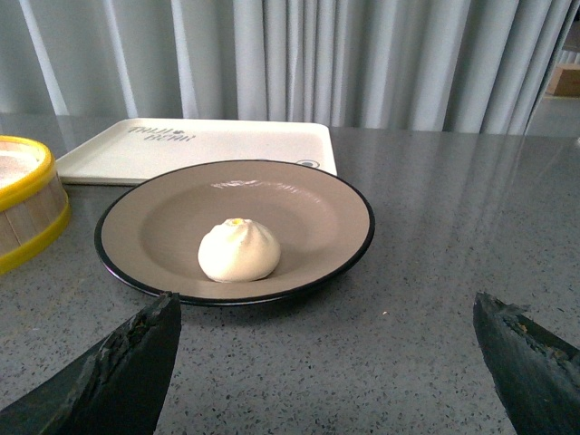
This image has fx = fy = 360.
Question: Estimate the bun's real width, not how big it looks in the image.
Answer: 2.2 inches

Question: Can you tell me whether the plate or the bun is closer to the camera?
Answer: the bun

Question: Estimate the distance from the camera to the tray.
Answer: 24.0 inches

